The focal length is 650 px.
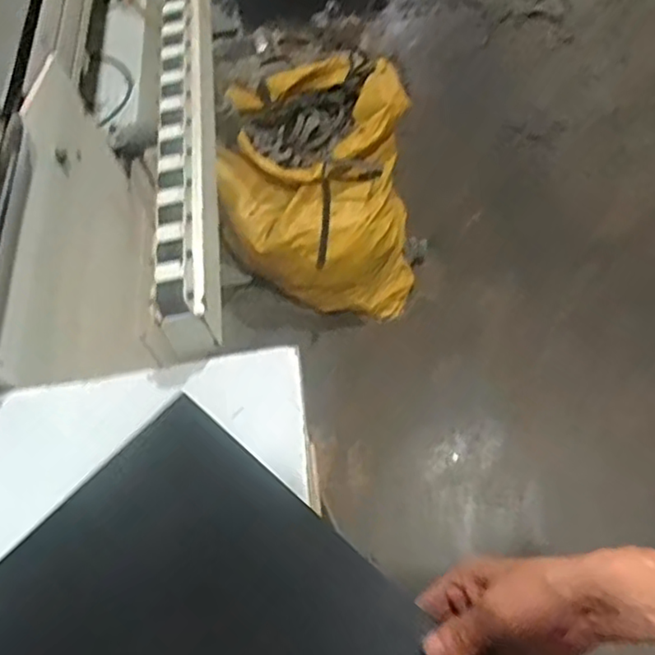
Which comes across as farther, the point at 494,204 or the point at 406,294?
the point at 494,204

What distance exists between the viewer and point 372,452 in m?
1.555

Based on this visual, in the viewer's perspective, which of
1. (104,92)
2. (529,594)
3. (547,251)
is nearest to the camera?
(529,594)

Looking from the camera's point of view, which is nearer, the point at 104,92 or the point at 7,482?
the point at 7,482

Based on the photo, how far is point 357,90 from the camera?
1657mm

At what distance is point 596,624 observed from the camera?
42.9 cm

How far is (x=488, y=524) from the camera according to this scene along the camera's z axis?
1.487 m

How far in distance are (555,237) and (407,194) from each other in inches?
21.31

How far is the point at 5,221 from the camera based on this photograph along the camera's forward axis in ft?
2.500

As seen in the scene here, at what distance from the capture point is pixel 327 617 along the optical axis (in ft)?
4.244

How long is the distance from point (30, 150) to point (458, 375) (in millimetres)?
1209

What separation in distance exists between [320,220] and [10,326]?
0.921 meters

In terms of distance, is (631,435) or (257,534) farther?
(631,435)

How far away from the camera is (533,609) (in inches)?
16.83

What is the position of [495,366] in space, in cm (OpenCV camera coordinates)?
(45.6, 10.6, 176.8)

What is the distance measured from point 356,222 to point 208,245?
0.876 meters

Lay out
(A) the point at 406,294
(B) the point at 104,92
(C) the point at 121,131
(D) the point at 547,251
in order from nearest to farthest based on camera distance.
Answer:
1. (C) the point at 121,131
2. (B) the point at 104,92
3. (A) the point at 406,294
4. (D) the point at 547,251

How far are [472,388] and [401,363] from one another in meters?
0.212

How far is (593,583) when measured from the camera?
0.427 metres

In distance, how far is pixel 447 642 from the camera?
443 millimetres

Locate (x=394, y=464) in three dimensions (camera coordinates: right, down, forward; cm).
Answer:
(15.9, 32.4, 154.6)

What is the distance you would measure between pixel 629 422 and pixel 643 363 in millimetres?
157

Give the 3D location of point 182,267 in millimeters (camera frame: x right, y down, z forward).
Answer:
(-142, -58, 636)
